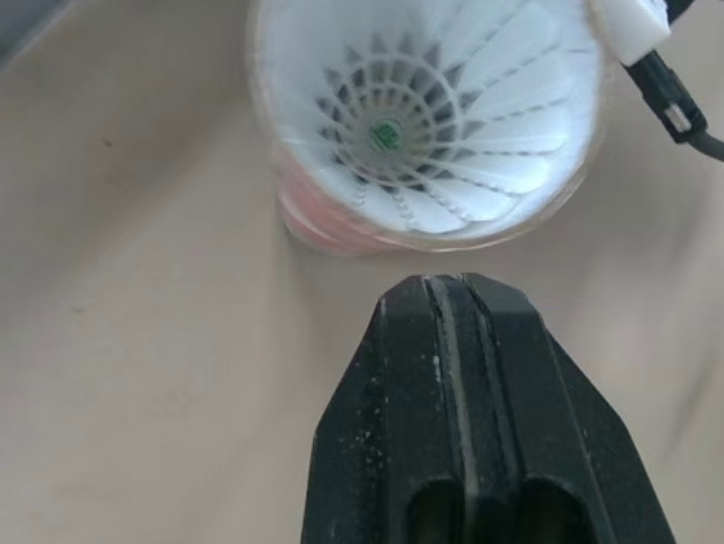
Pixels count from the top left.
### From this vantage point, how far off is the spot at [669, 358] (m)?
0.287

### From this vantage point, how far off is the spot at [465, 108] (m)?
0.182

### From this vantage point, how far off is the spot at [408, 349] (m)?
0.069

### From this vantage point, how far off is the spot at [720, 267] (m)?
0.302

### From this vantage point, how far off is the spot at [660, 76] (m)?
0.200

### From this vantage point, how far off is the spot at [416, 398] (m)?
0.064

